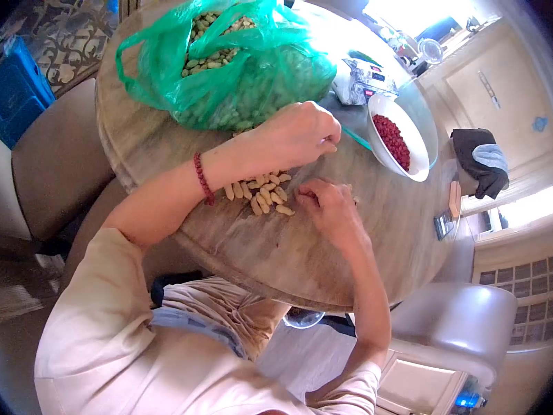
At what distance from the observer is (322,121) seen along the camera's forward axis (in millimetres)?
207

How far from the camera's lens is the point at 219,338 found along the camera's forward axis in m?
0.322

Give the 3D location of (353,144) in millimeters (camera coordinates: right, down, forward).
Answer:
(168, -138, 429)

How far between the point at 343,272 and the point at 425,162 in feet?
1.048

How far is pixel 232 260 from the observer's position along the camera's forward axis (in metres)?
0.281

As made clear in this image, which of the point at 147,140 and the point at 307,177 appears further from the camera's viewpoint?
the point at 307,177

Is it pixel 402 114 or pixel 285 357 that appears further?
pixel 285 357

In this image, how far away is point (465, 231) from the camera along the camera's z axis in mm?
1929

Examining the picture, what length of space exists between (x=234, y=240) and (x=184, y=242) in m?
0.074

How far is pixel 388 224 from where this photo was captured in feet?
1.355

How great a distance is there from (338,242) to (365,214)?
0.157 metres

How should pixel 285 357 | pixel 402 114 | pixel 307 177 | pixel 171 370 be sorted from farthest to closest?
pixel 285 357
pixel 402 114
pixel 307 177
pixel 171 370

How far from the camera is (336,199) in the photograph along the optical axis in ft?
0.881

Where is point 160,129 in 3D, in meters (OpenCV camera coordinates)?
(-0.178, -0.121, 0.277)

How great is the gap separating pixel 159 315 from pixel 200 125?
0.334 meters

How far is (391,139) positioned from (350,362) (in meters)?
0.447

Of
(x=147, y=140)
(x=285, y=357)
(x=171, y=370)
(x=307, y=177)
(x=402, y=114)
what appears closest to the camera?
(x=171, y=370)

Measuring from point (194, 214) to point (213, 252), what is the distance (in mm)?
59

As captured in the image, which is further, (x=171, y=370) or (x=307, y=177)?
(x=307, y=177)

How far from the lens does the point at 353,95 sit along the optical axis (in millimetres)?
400

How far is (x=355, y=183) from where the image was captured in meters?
0.403

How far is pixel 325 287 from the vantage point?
12.73 inches

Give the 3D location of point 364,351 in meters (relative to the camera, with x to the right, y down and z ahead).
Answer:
(0.157, 0.250, 0.284)
